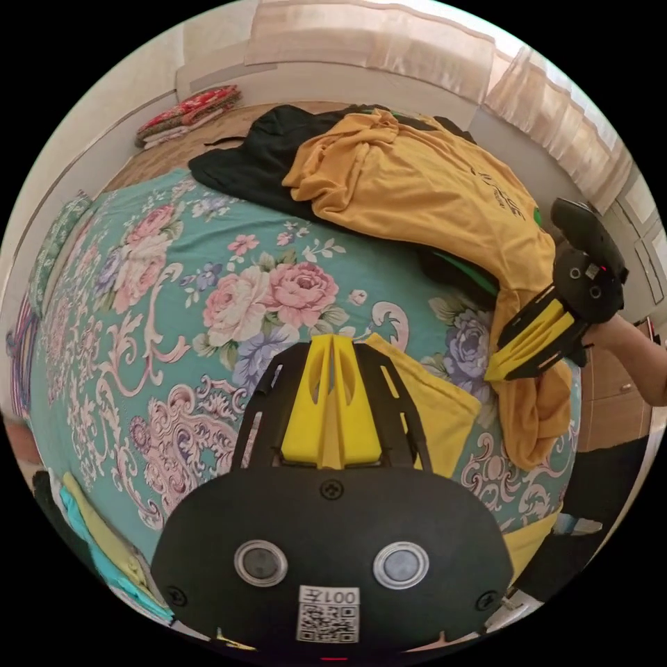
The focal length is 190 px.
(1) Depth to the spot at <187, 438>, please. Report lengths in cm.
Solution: 17.7
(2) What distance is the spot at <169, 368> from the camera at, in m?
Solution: 0.198
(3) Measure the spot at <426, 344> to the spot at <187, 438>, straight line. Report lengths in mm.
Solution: 320
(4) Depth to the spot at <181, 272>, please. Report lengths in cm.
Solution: 23.5
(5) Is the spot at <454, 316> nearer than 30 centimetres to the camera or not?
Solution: yes
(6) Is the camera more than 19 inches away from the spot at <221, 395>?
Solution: no
